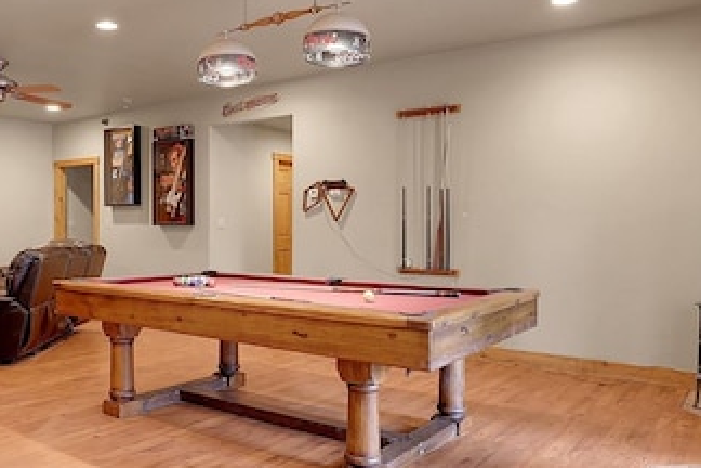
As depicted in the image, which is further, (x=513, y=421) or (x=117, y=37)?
(x=117, y=37)

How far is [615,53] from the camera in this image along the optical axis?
538 centimetres

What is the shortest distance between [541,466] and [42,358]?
4088 millimetres

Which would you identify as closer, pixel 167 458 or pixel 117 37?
pixel 167 458

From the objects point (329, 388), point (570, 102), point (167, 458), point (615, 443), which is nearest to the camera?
point (167, 458)

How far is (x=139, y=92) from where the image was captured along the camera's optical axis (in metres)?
7.45

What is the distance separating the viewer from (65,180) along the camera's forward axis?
955 centimetres

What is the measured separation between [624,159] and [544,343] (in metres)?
1.58

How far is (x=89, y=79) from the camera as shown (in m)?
6.75

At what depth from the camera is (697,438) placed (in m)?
3.92

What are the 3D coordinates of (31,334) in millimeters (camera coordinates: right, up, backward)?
(-2663, -841, -5112)

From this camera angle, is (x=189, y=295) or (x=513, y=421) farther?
(x=513, y=421)

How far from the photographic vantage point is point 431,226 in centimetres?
615

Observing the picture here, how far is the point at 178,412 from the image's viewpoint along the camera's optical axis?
3950 mm

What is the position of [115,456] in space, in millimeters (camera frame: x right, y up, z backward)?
(-1190, -1122, -3153)

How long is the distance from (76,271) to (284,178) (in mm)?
4235

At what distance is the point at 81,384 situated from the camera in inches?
177

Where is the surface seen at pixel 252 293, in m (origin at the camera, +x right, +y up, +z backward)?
(-0.54, -0.32, -3.45)

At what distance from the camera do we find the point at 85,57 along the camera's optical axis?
5892 mm

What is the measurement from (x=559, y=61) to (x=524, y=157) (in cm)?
79

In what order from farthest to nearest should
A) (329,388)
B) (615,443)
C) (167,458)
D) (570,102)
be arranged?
(570,102)
(329,388)
(615,443)
(167,458)

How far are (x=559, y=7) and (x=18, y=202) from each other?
7.62 m

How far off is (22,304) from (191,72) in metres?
2.95
